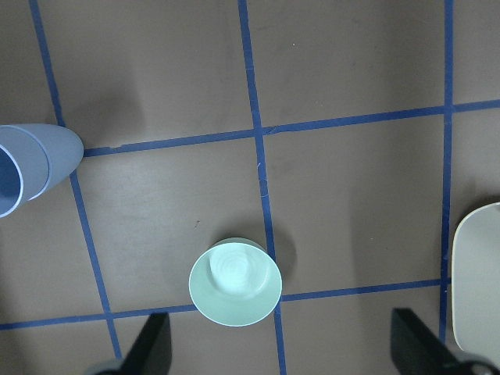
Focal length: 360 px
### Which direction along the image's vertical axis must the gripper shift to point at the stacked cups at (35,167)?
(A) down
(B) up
(B)

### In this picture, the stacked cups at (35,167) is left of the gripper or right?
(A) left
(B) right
(A)

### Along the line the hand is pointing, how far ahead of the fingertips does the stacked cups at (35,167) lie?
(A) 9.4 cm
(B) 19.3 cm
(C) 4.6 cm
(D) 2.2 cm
(B)

